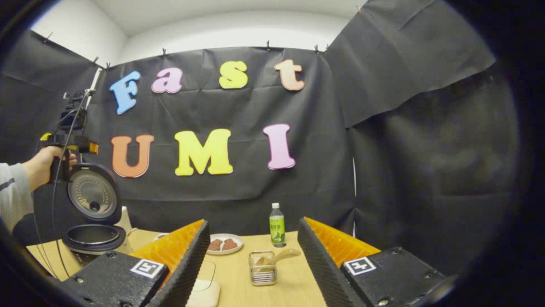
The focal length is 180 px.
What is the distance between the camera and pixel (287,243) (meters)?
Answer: Roughly 0.68 m from the viewpoint.
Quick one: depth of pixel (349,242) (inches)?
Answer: Somewhere near 4 in.
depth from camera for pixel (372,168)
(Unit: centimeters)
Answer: Pixel (372,168) sits about 88 cm away.
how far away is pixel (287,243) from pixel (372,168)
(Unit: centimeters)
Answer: Best guess: 62 cm.
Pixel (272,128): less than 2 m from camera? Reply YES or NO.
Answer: YES
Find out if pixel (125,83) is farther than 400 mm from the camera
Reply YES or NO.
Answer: YES
